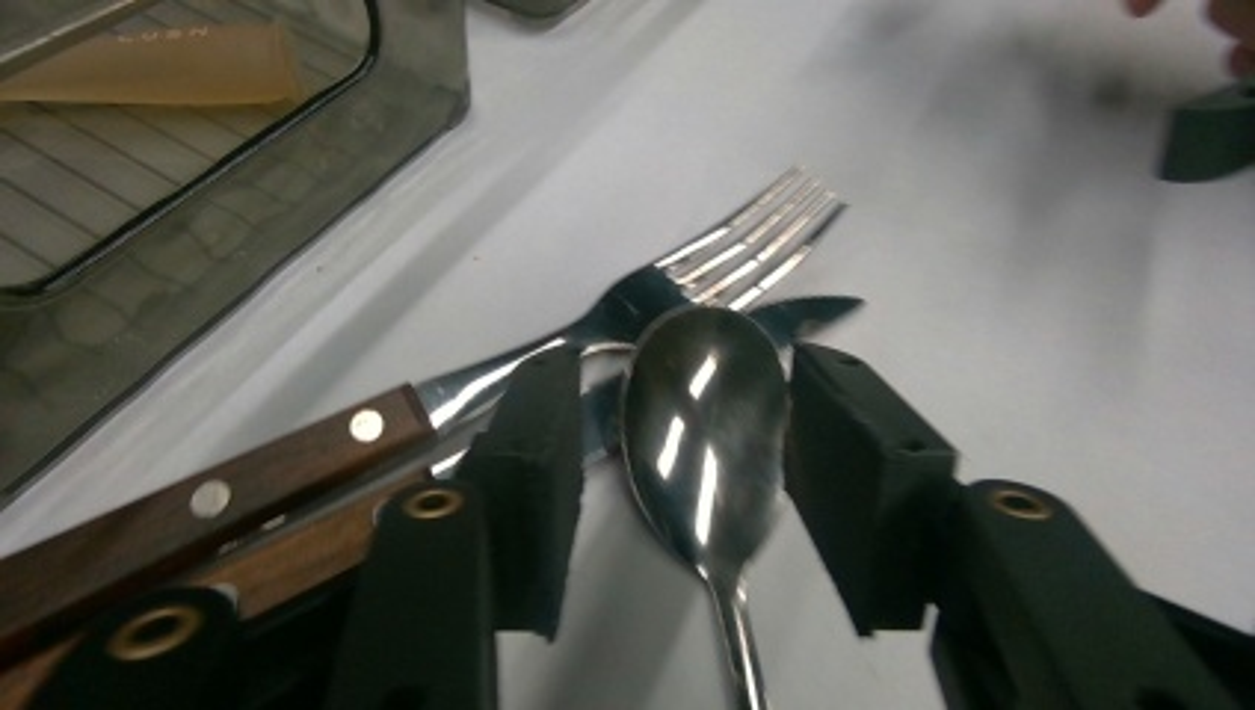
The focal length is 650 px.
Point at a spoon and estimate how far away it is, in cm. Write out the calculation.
Pixel: (702, 391)
Edges: (643, 508), (774, 508)
Size in pixels = 774 - 643 = 131 px
Actual size: about 2.2 cm
Depth = focal length * actual size / size in pixels = 650 * 2.2 / 131 = 10.9 cm
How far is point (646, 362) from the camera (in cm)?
10.8
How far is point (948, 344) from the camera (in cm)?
16.0
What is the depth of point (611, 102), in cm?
19.2
